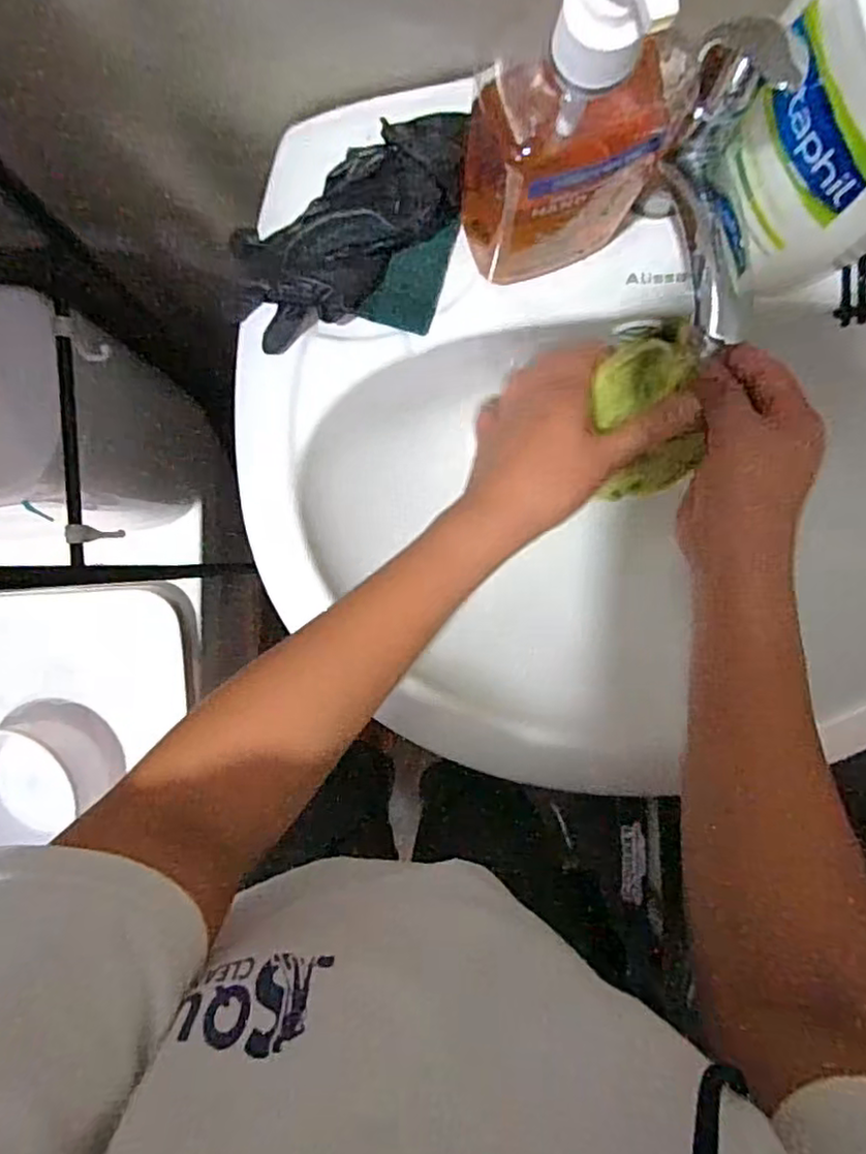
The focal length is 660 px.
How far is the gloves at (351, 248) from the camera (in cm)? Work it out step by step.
Opposite edges: (415, 117), (415, 334)
Physical size ≈ 11.8 cm
Size in pixels = 334 − 117 = 217 px
Depth = focal length × physical size / size in pixels = 660 × 11.8 / 217 = 35.9 cm
